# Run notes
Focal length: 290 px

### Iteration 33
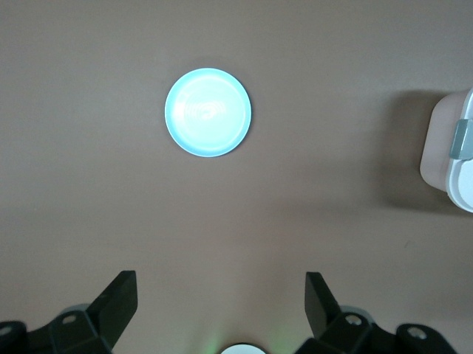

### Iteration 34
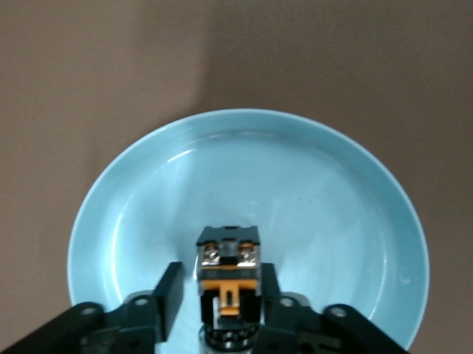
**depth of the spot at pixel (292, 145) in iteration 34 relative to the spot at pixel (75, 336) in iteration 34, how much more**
Around 4.5 centimeters

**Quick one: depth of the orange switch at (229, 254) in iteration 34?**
Around 12.8 centimeters

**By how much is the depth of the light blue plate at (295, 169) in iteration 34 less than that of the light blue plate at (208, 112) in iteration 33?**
47.4 centimeters

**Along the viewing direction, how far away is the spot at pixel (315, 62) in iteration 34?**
Around 13.9 centimeters

